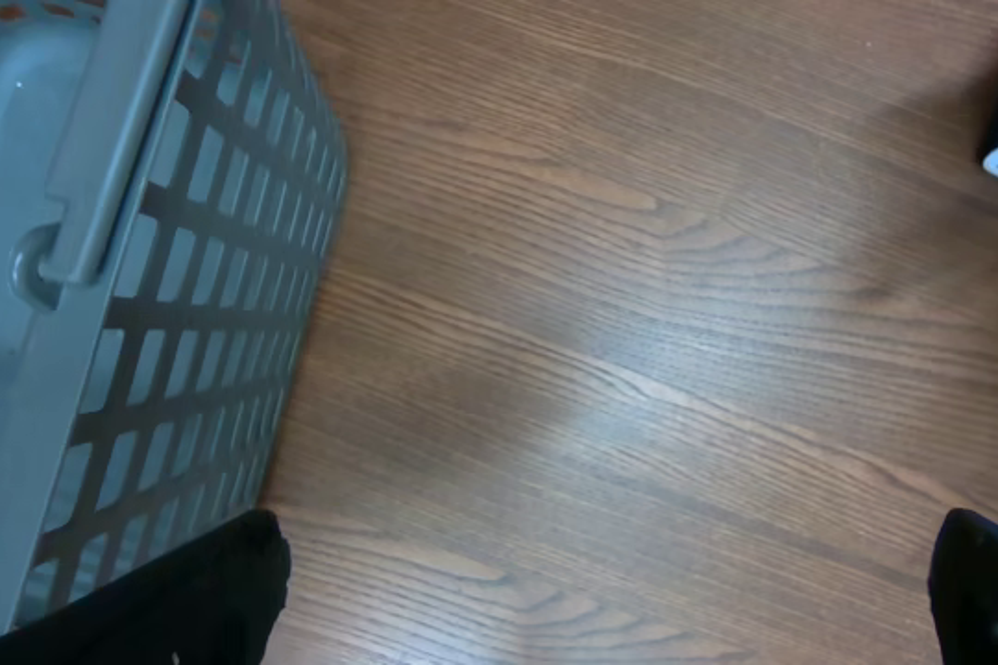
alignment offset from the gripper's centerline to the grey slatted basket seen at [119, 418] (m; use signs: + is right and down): [-0.150, 0.038]
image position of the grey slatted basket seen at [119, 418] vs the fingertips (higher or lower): higher
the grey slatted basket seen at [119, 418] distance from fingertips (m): 0.179
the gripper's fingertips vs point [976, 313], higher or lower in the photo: lower
